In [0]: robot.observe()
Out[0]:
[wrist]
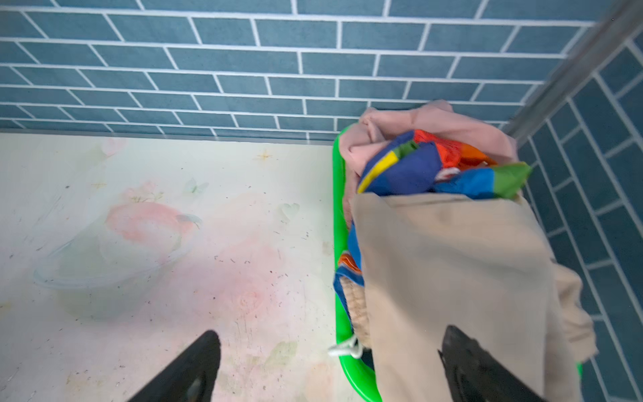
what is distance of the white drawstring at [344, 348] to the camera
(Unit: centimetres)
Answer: 23.6 centimeters
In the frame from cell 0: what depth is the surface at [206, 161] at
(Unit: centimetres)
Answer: 48.3 centimeters
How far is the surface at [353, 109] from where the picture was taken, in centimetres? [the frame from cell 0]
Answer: 44.4 centimeters
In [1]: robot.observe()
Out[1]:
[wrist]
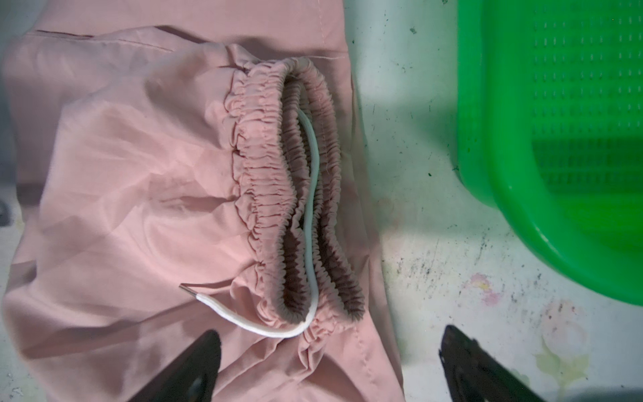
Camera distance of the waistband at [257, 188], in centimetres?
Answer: 13.7 centimeters
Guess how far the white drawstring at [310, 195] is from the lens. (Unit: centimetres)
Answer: 14.4 centimeters
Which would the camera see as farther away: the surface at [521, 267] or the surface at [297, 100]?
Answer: the surface at [521, 267]
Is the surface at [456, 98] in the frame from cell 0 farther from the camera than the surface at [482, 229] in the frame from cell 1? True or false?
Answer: true
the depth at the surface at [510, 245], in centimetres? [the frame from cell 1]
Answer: 17.3 centimeters
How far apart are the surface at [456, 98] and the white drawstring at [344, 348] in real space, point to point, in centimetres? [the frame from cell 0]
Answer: 42.1 centimeters
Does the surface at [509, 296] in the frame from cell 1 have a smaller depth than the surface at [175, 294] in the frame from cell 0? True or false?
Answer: true
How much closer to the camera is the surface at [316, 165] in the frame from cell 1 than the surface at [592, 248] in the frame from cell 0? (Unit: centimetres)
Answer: 18.0 centimeters
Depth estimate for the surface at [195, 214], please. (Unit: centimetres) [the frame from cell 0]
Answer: 42.8 centimeters
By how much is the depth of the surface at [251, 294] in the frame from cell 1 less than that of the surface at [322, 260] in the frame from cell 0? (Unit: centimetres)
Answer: 22.6 centimeters
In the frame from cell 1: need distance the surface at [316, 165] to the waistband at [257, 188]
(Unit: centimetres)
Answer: 4.0 centimeters
